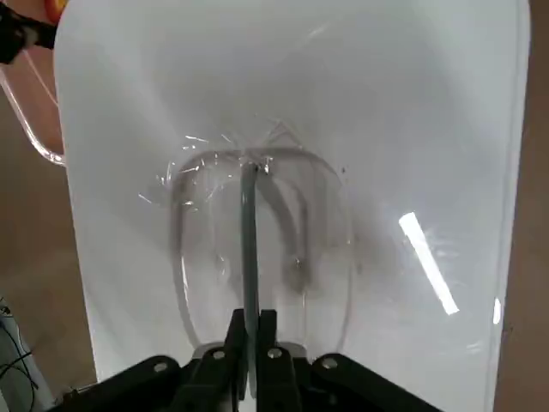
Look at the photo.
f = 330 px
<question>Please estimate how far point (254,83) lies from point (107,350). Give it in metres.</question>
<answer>0.165</answer>
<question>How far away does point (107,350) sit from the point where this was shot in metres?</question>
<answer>0.184</answer>
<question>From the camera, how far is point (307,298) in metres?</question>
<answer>0.174</answer>
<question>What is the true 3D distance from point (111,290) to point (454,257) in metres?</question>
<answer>0.185</answer>
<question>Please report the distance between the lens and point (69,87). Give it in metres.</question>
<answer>0.168</answer>
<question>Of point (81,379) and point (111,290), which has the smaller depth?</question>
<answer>point (111,290)</answer>
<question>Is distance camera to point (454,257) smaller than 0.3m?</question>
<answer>yes</answer>
